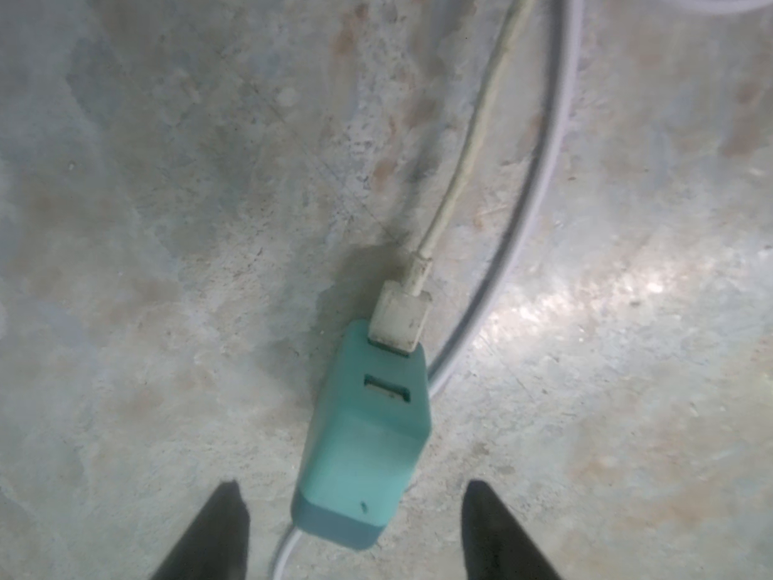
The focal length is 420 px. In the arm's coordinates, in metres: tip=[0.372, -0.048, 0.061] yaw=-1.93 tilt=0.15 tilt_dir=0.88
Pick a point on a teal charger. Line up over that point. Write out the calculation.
Teal charger: at (365, 435)
Going straight down, the gripper lands at: (358, 443)
Gap right in the image: about 0.002 m
Gap up in the image: about 0.002 m
Image right, in the arm's axes = (cos(yaw), sin(yaw)) = (cos(-1.93), sin(-1.93)) = (-0.352, -0.936)
Image up, in the arm's axes = (-sin(yaw), cos(yaw)) = (0.936, -0.352)
Move = gap right * image right + gap up * image up = 0.002 * (-0.352, -0.936) + 0.002 * (0.936, -0.352) = (0.001, -0.003) m
Goal = tip + move = (0.372, -0.048) + (0.001, -0.003) = (0.373, -0.051) m
Length of the move = sqrt(0.001^2 + (-0.003)^2) = 0.003 m
Lined up to begin with (within 0.02 m)? 0.003 < 0.02, so yes
